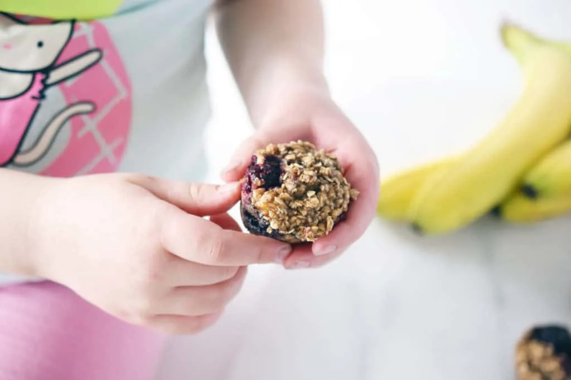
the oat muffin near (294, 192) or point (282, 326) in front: The oat muffin near (294, 192).
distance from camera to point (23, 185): 396 millimeters.
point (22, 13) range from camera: 416 millimeters.
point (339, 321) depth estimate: 498 millimeters.
